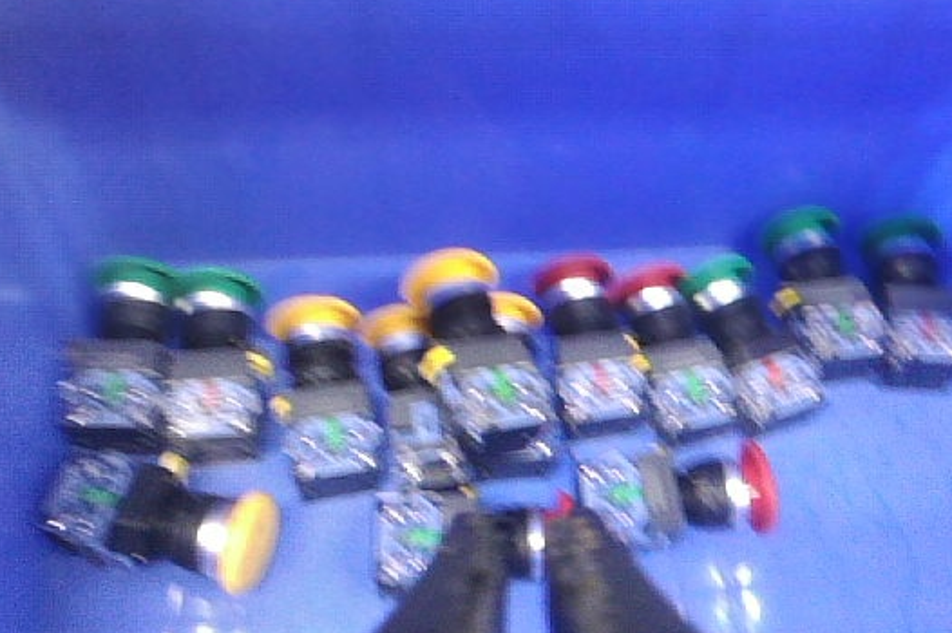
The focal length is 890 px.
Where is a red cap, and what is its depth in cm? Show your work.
Location: (757, 465)
Endpoints: (752, 439), (768, 530)
Size in the image = √((768 - 752)² + (530 - 439)²) = 92 px
Actual size ≈ 3.6 cm
Depth = focal length × actual size / size in the image = 890 × 3.6 / 92 = 34.8 cm
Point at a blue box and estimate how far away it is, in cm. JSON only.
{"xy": [310, 131], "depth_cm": 34.6}
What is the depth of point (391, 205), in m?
0.388
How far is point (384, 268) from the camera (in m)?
0.416
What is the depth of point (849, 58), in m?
0.347
